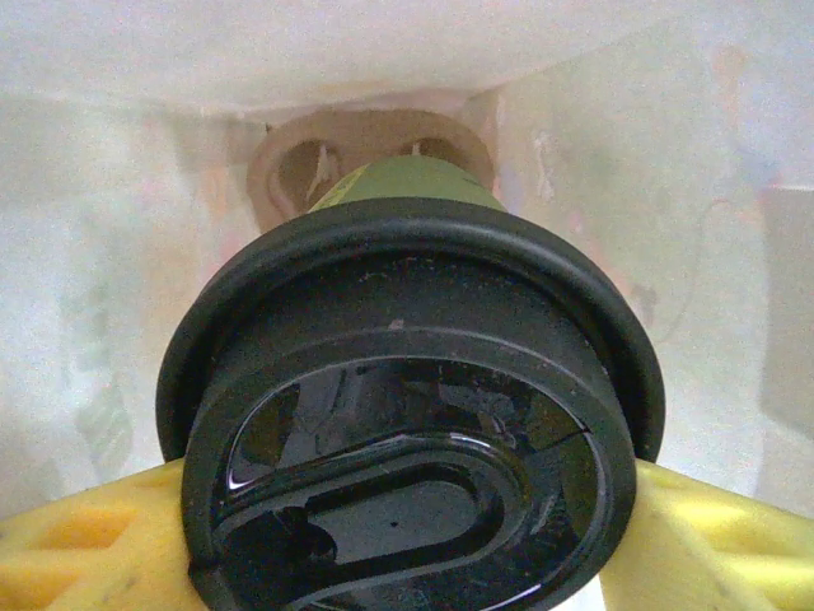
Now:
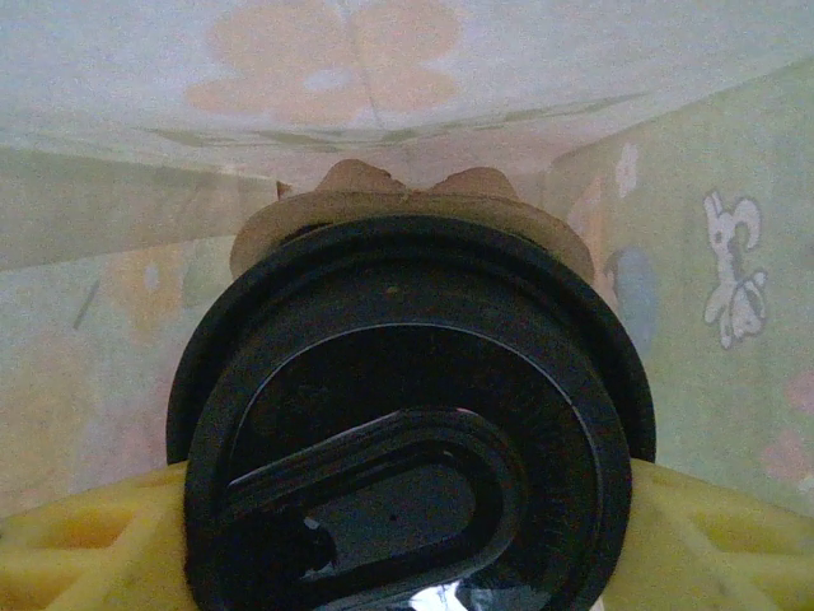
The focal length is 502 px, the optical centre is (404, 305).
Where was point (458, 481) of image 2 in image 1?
moved
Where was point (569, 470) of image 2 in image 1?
moved
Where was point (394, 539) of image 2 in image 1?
moved
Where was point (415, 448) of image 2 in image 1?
moved
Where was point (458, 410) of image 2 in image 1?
moved
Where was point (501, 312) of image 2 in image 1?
moved
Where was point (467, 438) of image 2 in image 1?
moved
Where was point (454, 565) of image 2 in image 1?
moved
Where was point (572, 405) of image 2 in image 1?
moved
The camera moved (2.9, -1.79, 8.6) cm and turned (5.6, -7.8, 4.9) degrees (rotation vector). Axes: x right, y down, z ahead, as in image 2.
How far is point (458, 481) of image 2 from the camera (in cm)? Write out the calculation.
Match in image 1: it moved, so can't triangulate
Depth by eye ~ 7.7 cm
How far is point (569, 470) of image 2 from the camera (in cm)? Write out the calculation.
Match in image 1: it moved, so can't triangulate
Depth by eye ~ 7.6 cm
